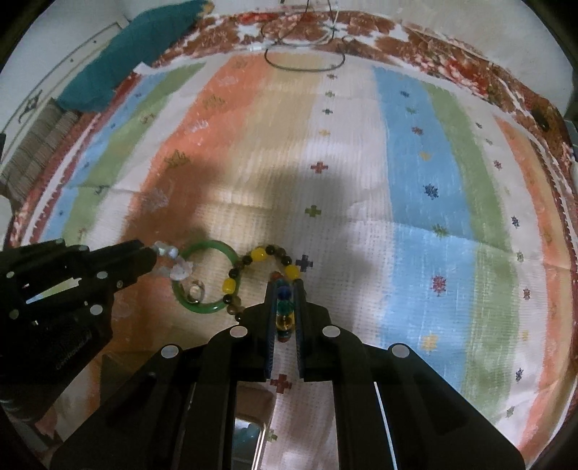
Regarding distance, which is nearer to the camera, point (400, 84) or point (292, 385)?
point (292, 385)

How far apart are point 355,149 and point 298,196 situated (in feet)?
0.33

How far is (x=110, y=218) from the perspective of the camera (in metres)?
0.23

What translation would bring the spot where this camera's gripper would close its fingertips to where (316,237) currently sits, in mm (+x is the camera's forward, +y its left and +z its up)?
(83, -26, 36)

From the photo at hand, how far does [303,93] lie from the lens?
0.30 meters

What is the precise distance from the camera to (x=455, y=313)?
0.17 meters

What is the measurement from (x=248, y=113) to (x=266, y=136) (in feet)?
0.21

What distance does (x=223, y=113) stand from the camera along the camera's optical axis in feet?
0.96

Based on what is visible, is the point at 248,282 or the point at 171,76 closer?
the point at 248,282

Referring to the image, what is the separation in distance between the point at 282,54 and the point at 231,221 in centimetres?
41.7

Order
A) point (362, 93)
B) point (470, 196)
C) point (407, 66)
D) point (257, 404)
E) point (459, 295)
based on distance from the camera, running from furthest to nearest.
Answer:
1. point (407, 66)
2. point (362, 93)
3. point (470, 196)
4. point (459, 295)
5. point (257, 404)

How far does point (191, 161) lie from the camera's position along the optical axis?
0.26 metres

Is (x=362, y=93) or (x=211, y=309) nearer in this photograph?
(x=211, y=309)

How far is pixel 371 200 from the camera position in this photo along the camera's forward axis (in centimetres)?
22.3

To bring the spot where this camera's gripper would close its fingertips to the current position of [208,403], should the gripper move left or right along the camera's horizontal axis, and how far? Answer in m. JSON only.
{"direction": "left", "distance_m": 0.023}

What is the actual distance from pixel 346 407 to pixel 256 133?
0.30m

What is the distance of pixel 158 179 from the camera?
250 mm

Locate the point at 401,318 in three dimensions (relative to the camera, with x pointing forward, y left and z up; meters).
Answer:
(0.177, -0.104, -0.075)

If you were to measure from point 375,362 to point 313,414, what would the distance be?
13.9 centimetres

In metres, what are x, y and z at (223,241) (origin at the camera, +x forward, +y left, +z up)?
(0.217, 0.065, -0.005)

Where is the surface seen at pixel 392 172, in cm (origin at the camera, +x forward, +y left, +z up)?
(23.8, -12.4, 7.7)

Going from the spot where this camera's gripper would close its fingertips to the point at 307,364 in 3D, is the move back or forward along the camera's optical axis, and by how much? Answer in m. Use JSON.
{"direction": "back", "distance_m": 0.062}

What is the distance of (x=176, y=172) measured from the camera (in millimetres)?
253

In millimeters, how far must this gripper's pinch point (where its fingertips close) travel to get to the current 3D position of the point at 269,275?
76

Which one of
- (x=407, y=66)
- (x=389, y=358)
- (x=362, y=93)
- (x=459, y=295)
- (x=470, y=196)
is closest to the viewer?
(x=389, y=358)

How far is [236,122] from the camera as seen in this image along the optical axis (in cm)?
28.3

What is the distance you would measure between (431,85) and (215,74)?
18.49 inches
